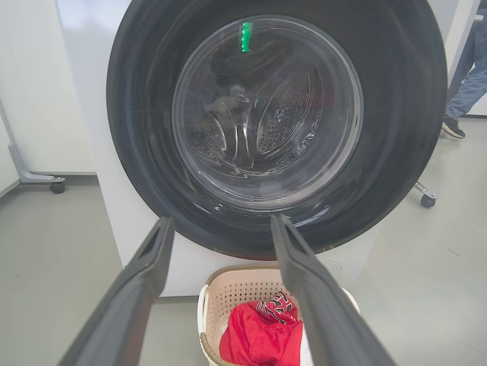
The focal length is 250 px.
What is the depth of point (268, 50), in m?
0.393
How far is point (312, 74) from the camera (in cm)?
41.5
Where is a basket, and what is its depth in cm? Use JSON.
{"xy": [240, 283], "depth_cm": 58.6}
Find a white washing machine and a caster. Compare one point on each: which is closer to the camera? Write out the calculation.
White washing machine: at (263, 102), depth ≈ 44.8 cm
Caster: at (58, 187), depth ≈ 114.8 cm
Depths: 44.8 < 114.8
Closer: white washing machine
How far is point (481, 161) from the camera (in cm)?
164.2
